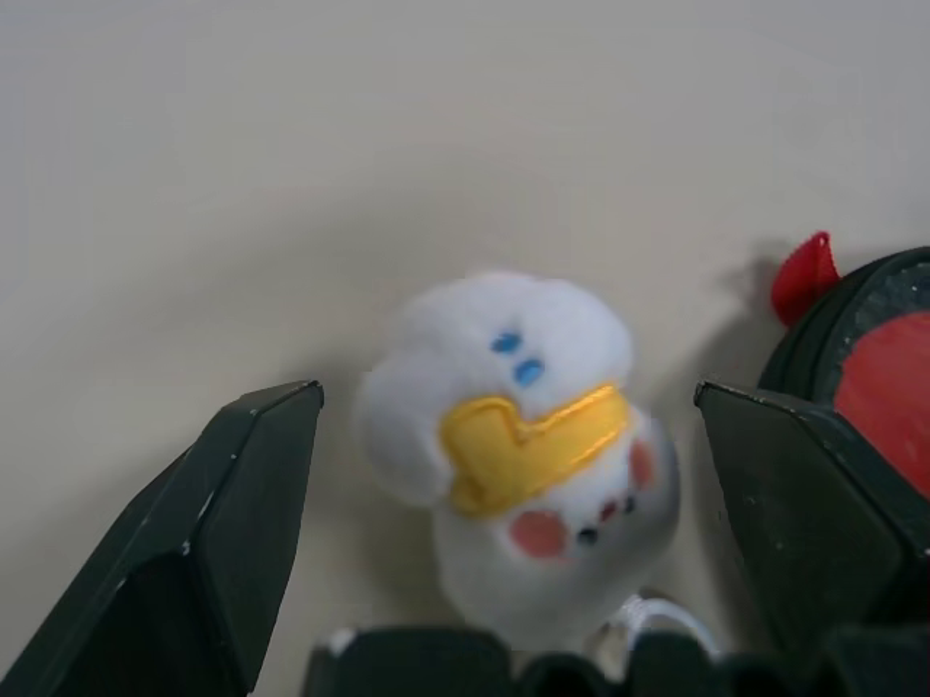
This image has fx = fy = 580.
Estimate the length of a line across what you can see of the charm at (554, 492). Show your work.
Real span ≈ 6.2 cm
Edges: (434, 289), (621, 606)
Span in pixels = √((621 - 434)² + (606 - 289)²) = 368 px
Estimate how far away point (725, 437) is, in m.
0.09
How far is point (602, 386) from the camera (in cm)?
9.4
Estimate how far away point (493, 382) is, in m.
0.09
